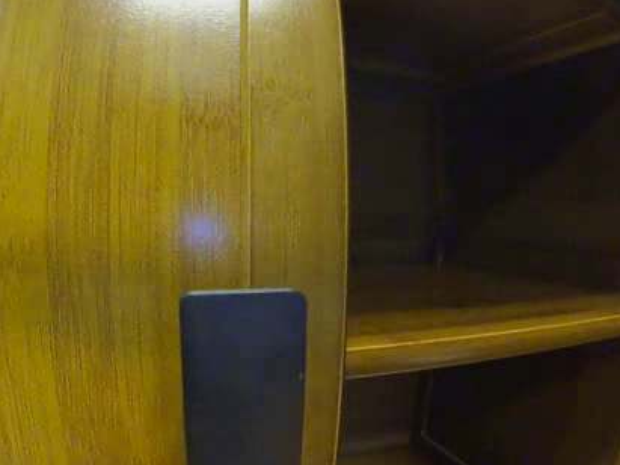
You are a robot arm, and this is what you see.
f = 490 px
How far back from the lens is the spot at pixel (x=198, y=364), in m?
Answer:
0.105 metres
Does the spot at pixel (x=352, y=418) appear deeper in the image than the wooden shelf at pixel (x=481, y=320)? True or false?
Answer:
true
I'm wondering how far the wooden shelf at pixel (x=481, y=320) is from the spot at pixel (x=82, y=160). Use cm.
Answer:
17.9 centimetres
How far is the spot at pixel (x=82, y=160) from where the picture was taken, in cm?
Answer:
12.6 centimetres
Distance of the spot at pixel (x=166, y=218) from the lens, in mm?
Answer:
135 millimetres
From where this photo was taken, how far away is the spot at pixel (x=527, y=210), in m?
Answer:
0.412 metres
